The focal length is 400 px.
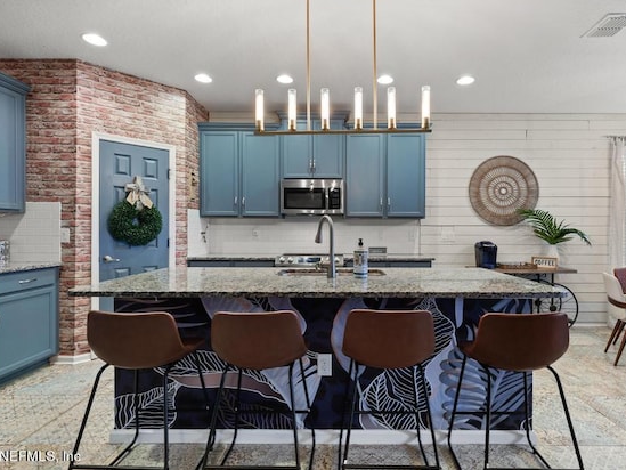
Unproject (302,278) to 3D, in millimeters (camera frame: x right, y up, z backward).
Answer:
(-61, -262, -2384)

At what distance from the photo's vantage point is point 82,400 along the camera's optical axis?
283 centimetres

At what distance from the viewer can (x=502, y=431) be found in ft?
7.48

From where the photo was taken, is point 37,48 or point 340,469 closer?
point 340,469

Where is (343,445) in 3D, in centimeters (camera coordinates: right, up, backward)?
(17, -118, -224)

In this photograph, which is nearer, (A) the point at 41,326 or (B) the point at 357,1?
(B) the point at 357,1

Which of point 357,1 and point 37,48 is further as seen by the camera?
point 37,48

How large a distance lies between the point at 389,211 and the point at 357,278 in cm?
244

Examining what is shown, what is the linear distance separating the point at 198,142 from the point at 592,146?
4.85m

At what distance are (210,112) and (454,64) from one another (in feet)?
9.66

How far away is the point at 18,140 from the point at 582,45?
4.79 m

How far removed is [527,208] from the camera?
4.99 metres

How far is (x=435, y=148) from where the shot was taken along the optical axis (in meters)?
5.03

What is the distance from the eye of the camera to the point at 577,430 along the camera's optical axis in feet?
7.95

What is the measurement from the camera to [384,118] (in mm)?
4935

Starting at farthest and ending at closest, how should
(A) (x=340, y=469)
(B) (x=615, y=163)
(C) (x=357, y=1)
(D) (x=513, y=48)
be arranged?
1. (B) (x=615, y=163)
2. (D) (x=513, y=48)
3. (C) (x=357, y=1)
4. (A) (x=340, y=469)

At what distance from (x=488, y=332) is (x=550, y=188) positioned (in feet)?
13.1

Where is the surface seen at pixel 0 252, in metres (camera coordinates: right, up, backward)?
(-2.67, -0.15, -3.43)

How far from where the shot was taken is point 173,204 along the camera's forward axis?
13.9 ft

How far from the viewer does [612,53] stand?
3332 mm

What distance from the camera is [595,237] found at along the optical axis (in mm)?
4985

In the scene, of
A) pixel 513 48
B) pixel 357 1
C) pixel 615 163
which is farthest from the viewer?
pixel 615 163

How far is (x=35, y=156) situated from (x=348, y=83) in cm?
300
